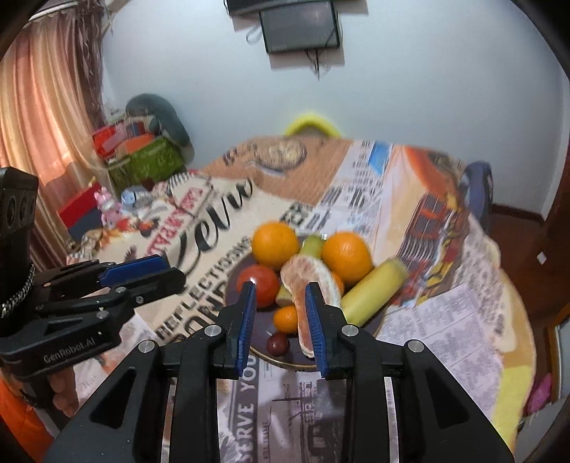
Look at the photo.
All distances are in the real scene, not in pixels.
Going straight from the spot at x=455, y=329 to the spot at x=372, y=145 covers 470 mm.
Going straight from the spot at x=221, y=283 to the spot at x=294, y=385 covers 168 mm.
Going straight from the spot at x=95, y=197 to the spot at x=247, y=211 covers 851 mm.
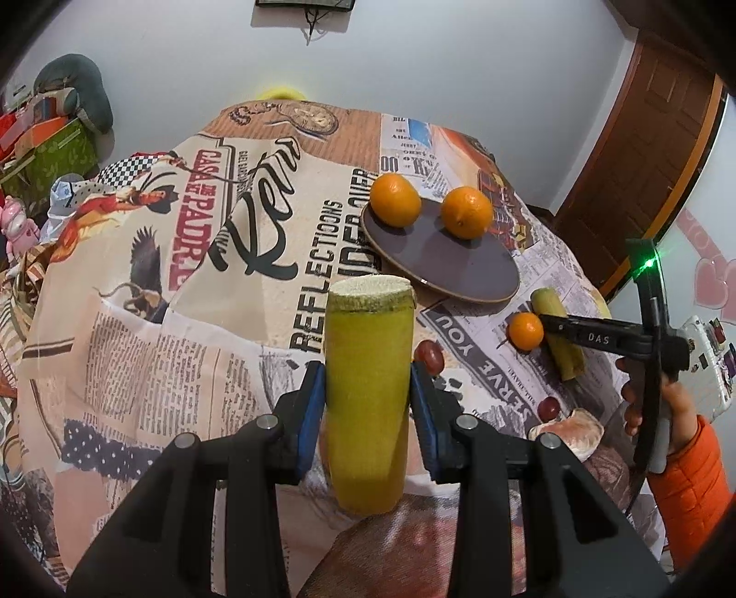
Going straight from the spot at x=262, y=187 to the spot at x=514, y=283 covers 300 mm.
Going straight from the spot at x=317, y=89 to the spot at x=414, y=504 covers 1390 mm.
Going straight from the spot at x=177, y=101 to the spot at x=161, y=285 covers 1254 mm.
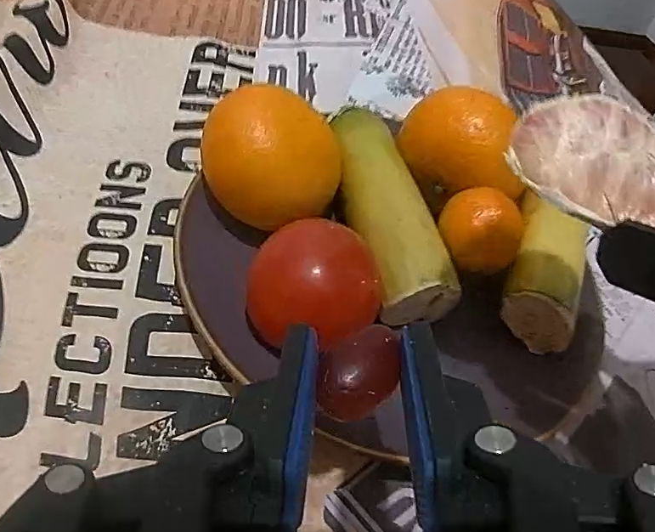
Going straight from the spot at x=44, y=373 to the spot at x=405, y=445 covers 132 mm.
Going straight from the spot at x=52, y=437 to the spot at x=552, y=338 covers 199 mm.
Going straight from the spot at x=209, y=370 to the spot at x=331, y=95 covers 190 mm.
